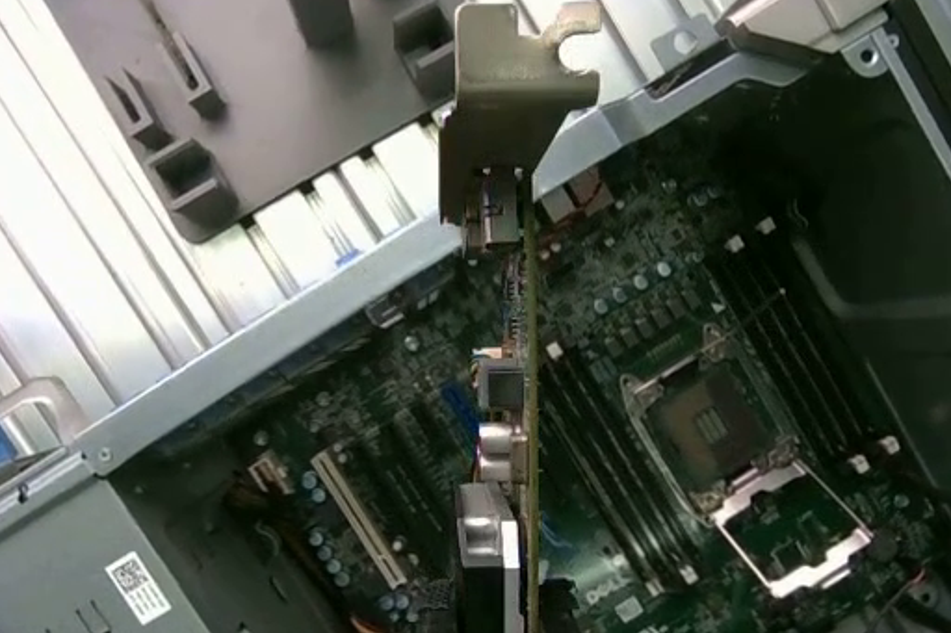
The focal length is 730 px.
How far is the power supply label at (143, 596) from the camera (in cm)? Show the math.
True size: about 2.6 cm
Edge pixels: (119, 560), (157, 617)
Size in pixels = sqrt((157 - 119)^2 + (617 - 560)^2) = 69 px
Depth = focal length * true size / size in pixels = 730 * 2.6 / 69 = 27.5 cm
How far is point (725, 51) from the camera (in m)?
0.28
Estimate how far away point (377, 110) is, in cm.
42.1
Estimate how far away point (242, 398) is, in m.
0.30
